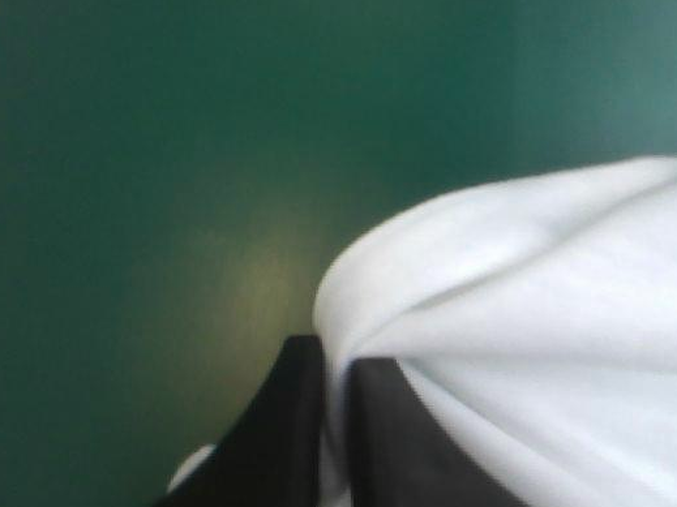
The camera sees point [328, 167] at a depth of 178 millimetres.
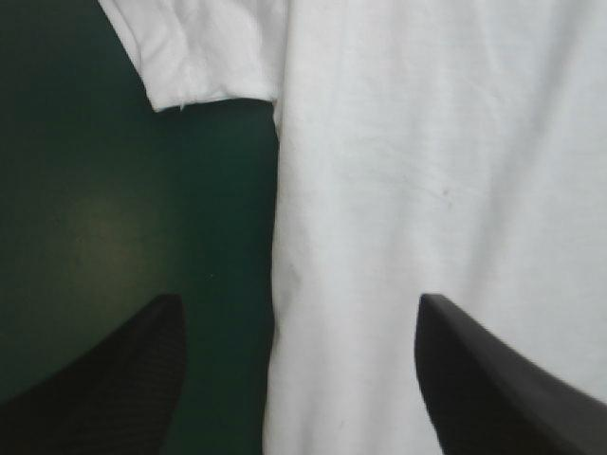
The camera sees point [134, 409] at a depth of 88 millimetres.
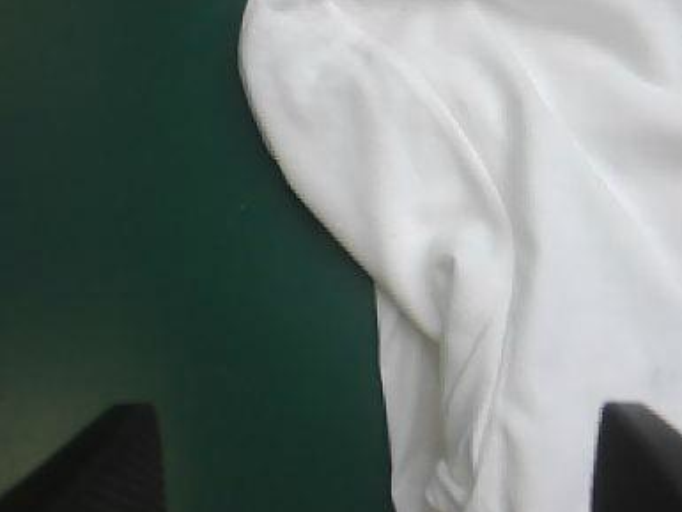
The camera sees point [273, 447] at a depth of 302 millimetres.
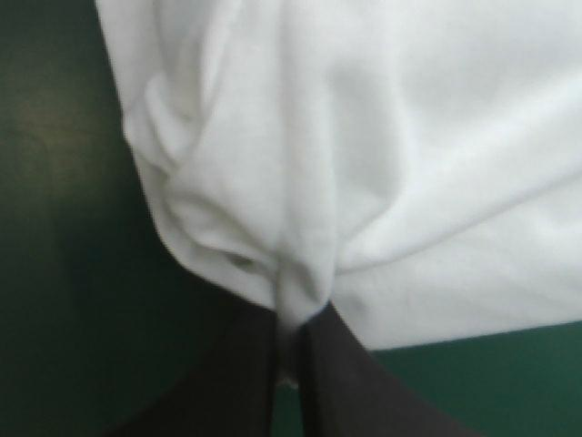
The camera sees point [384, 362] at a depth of 124 millimetres.
